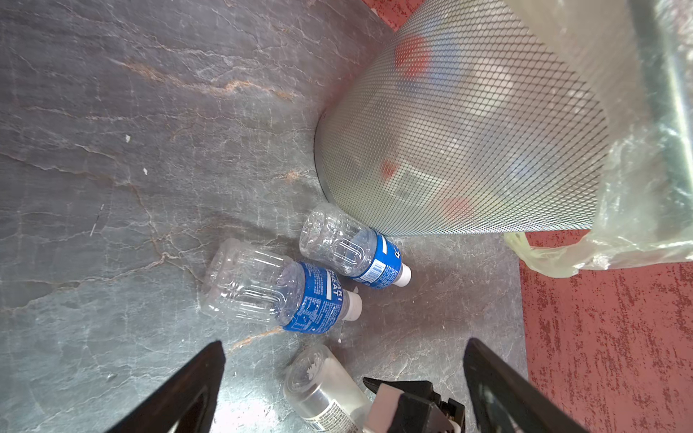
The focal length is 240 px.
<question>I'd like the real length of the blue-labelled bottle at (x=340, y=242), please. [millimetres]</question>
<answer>160 mm, roughly.</answer>
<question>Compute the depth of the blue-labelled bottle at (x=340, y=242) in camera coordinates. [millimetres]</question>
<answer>About 262 mm from the camera.</answer>
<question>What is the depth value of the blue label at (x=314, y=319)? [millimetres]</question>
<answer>232 mm or so.</answer>
